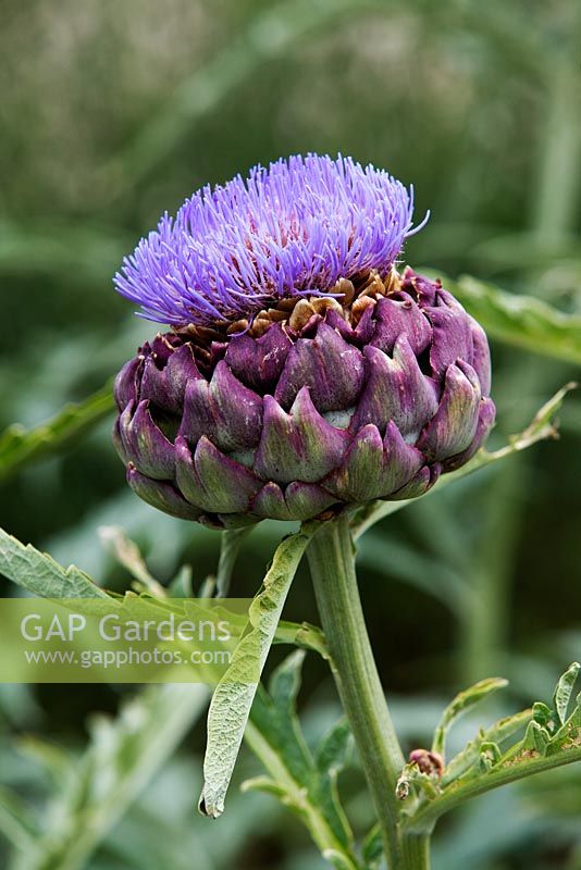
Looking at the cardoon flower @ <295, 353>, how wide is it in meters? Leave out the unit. 0.101
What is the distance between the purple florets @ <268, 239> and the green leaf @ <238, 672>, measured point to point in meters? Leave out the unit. 0.118
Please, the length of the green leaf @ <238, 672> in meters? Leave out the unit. 0.073
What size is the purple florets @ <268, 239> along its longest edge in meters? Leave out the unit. 0.083
